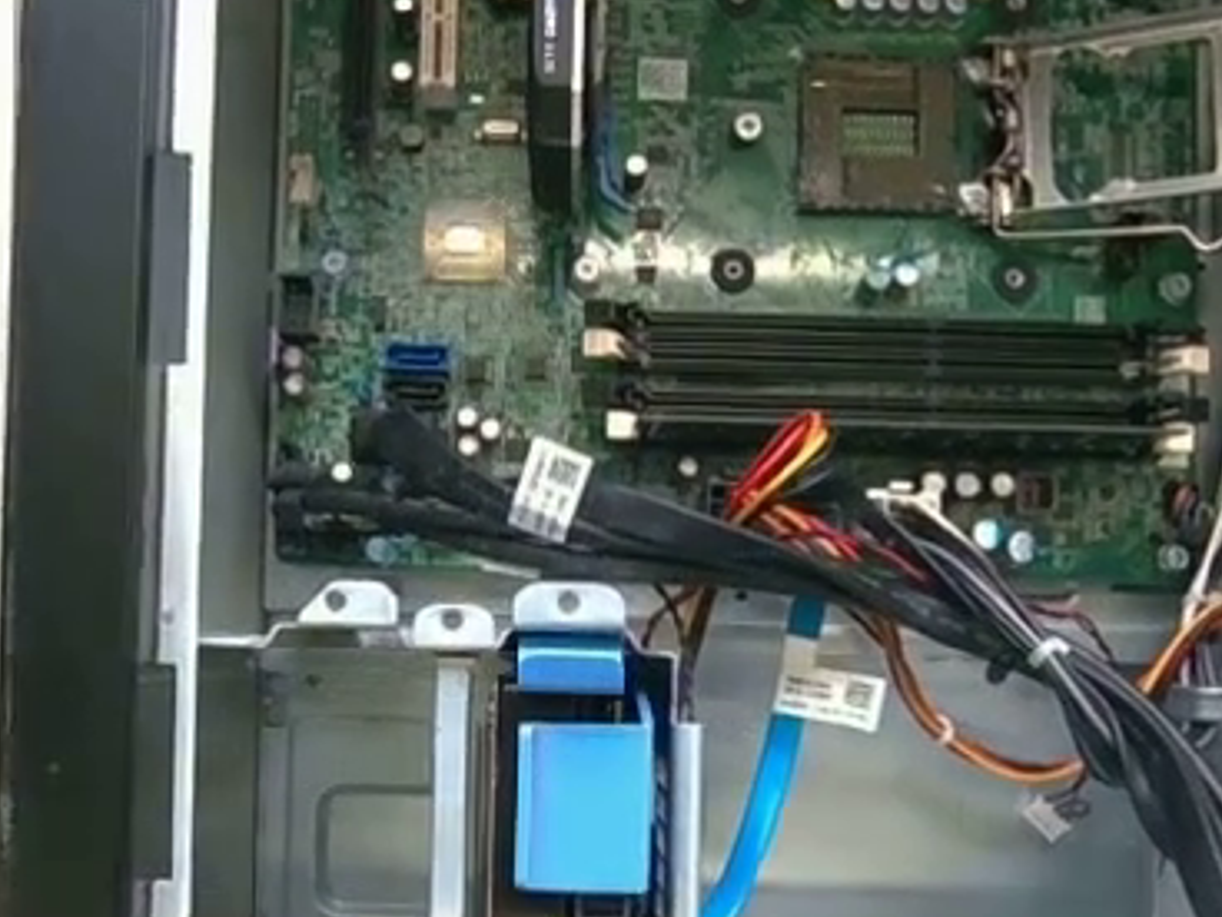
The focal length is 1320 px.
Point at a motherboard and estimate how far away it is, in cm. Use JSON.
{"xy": [655, 131], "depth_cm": 35.0}
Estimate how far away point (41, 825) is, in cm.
18.7
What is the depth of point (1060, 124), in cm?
35.0
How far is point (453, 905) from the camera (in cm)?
20.7
